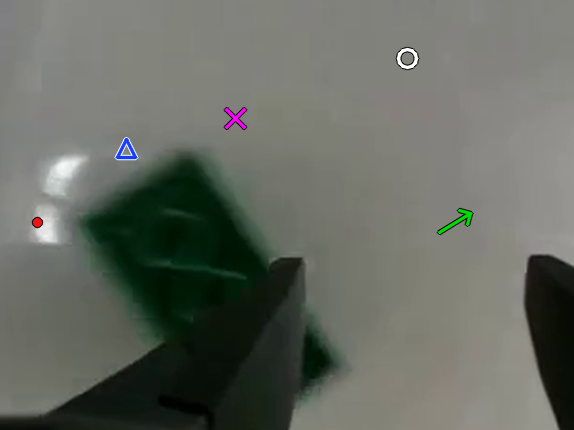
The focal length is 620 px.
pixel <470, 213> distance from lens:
18 centimetres
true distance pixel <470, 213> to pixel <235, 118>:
7 centimetres
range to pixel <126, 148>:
16 centimetres
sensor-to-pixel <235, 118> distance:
16 centimetres
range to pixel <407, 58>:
17 centimetres
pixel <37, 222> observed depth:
16 centimetres
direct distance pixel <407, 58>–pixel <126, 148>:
8 centimetres
